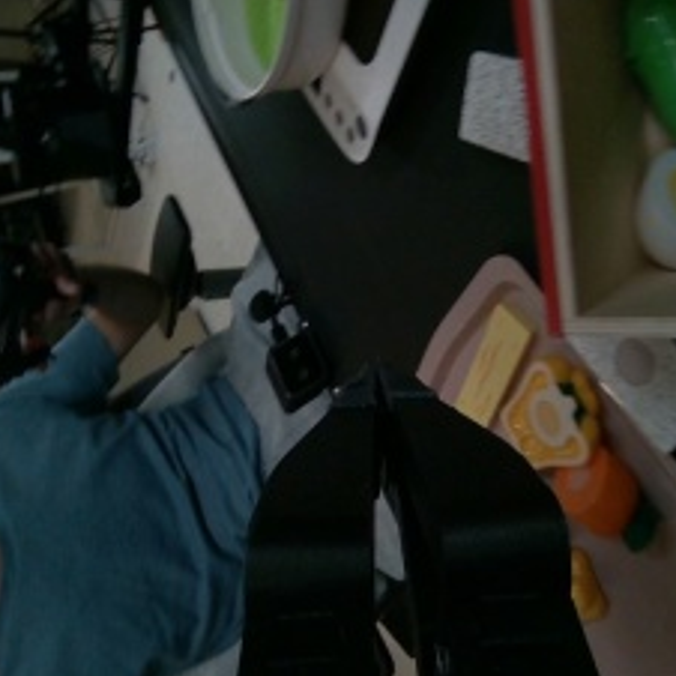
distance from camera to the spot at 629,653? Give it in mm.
approx. 278 millimetres
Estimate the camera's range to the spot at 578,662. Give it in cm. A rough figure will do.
approx. 6 centimetres
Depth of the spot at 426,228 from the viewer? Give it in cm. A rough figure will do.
approx. 36 centimetres
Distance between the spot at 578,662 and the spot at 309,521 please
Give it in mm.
approx. 41 millimetres
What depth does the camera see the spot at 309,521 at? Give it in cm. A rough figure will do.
approx. 7 centimetres
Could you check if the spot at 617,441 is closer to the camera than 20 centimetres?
no
